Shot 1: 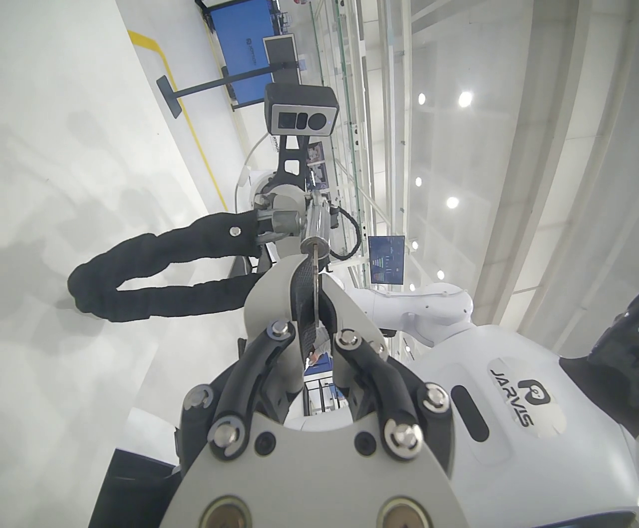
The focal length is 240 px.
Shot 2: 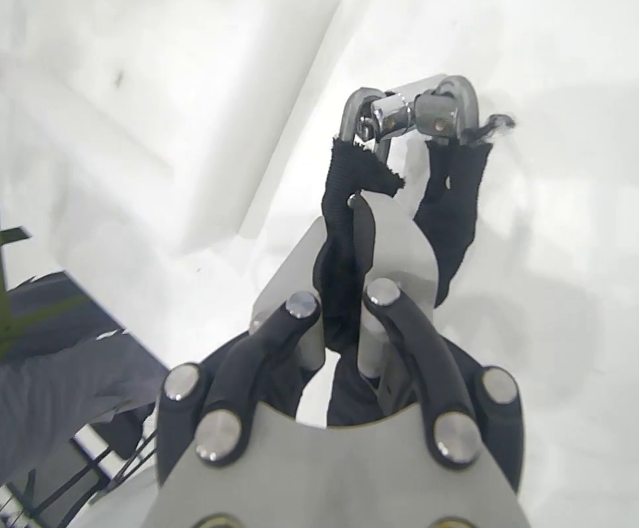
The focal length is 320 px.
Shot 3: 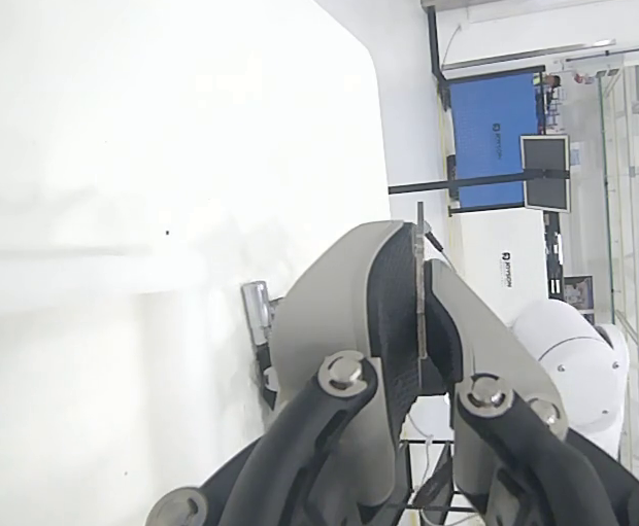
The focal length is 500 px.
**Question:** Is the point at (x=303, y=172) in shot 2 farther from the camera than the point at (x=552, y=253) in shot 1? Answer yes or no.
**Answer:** No

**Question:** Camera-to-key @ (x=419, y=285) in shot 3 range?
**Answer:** 0.12 m

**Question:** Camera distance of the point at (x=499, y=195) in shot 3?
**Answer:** 4.30 m

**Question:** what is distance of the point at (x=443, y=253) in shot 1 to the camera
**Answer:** 5.13 m

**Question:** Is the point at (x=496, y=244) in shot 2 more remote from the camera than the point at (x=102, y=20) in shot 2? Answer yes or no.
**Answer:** No

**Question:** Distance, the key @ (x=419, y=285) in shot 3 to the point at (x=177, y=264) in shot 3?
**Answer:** 0.25 m

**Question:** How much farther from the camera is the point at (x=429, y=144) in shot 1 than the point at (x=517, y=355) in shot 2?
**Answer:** 4.30 m

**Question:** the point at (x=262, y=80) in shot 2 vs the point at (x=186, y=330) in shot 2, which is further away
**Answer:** The point at (x=186, y=330) in shot 2

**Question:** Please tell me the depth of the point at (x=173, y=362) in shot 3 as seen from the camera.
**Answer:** 0.33 m

